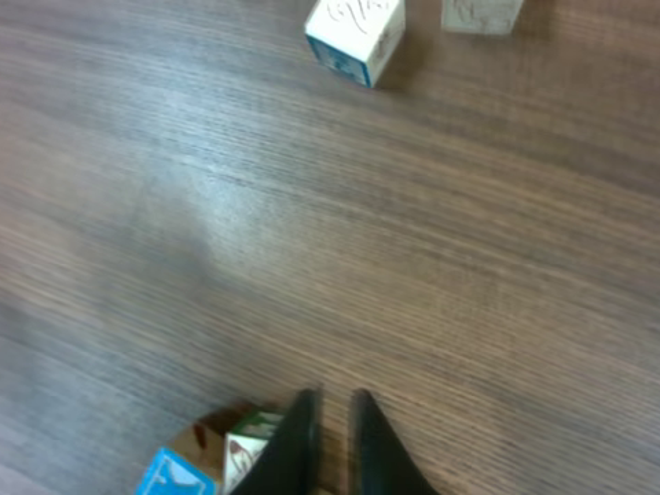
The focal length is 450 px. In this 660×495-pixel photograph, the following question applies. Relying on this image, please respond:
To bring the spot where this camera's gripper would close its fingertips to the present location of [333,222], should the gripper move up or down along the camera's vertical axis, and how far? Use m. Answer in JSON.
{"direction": "up", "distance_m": 0.046}

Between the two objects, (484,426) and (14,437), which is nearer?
(484,426)

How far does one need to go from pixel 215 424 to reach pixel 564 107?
21.1 centimetres

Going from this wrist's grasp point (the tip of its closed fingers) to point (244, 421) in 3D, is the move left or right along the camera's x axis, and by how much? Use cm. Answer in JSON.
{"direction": "left", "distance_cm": 3.9}

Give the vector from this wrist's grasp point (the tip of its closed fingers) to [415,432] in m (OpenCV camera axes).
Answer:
(0.037, 0.047, 0.100)

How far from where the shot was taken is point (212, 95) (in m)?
0.216

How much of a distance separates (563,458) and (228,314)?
6.23 inches

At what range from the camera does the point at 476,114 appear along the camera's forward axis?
0.631 feet

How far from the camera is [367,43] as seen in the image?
0.563 feet

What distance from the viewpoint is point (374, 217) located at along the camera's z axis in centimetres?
20.0

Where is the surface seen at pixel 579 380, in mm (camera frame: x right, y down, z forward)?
(104, 55, 183)

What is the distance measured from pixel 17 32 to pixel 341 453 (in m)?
0.274

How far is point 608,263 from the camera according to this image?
18.1 cm

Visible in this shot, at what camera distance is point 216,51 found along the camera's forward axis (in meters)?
0.216

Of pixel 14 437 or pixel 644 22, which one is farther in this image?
pixel 14 437

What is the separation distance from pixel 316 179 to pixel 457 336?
0.307 ft

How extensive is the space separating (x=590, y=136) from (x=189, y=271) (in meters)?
0.189

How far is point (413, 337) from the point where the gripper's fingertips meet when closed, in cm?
10.7

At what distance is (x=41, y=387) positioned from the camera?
0.231 meters

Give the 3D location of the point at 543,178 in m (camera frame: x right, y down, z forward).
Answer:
(0.090, -0.029, 0.187)

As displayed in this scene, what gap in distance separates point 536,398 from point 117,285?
0.202 metres

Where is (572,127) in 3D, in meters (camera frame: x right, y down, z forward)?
(0.102, -0.051, 0.185)

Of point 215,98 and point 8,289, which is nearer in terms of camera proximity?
point 215,98

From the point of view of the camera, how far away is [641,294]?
0.179 metres

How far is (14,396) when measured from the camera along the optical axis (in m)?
0.234
